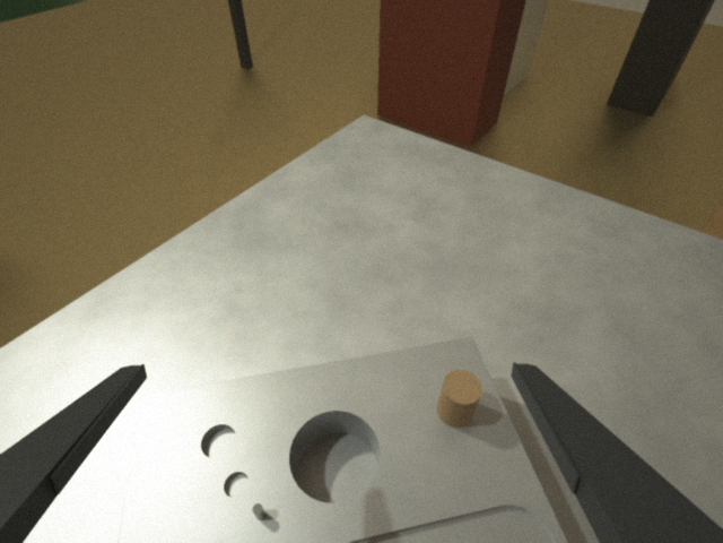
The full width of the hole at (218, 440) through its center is 1.8 cm.
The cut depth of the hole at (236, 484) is 0.4 cm.
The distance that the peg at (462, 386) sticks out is 2.6 cm.
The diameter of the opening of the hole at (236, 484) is 1.2 cm.
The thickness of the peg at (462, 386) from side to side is 1.9 cm.
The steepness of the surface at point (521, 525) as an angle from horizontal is 0°.
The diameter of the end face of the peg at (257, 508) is 0.5 cm.
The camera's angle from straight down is 44°.
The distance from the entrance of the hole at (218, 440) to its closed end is 0.6 cm.
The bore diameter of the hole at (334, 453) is 4.7 cm.
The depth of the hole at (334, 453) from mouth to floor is 2.8 cm.
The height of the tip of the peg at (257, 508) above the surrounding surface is 1.0 cm.
